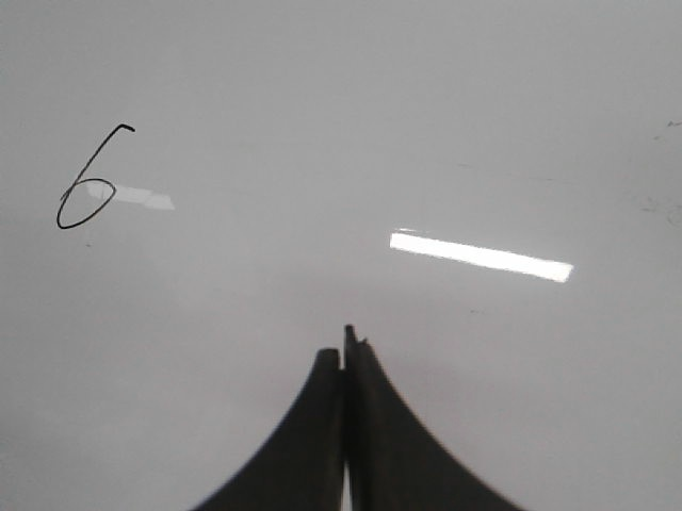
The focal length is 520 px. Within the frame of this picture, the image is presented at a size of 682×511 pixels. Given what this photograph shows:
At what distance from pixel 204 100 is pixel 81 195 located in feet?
0.41

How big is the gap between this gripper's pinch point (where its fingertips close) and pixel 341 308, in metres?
0.26

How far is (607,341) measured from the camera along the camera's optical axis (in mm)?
347

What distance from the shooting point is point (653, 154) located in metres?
0.34

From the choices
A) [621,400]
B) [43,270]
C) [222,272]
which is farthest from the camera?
[43,270]

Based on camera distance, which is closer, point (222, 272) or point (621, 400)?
point (621, 400)

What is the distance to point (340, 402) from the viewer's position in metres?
0.09

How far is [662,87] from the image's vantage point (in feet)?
1.12

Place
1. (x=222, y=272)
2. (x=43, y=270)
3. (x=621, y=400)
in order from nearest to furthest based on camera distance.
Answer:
1. (x=621, y=400)
2. (x=222, y=272)
3. (x=43, y=270)

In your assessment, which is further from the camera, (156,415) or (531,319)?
(156,415)

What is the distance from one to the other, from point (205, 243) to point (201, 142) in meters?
0.08

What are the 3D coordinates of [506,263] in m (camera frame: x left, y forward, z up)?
(-0.116, 0.360, -0.014)

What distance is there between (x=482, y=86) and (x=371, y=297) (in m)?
0.17

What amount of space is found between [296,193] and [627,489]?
0.30 metres

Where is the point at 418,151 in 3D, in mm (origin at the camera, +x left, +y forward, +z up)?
(-57, 372, 65)

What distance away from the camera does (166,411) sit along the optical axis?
0.40 metres

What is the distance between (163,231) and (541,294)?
28.0cm

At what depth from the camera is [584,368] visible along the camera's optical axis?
0.35m

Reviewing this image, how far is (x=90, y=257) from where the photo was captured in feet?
1.37

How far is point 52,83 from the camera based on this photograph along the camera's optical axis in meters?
0.43

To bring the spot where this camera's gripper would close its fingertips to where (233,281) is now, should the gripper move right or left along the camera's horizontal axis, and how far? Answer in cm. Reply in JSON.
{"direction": "left", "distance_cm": 8.1}

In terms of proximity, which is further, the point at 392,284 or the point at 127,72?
the point at 127,72

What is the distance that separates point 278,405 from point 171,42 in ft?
0.95

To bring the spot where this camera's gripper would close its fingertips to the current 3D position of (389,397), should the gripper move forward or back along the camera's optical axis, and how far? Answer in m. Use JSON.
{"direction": "back", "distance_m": 0.027}

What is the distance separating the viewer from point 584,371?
34.9cm

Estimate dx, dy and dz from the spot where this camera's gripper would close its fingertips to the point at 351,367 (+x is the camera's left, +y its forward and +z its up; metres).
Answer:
(0.000, -0.012, 0.007)

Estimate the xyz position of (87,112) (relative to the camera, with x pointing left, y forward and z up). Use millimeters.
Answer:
(199, 421, 104)
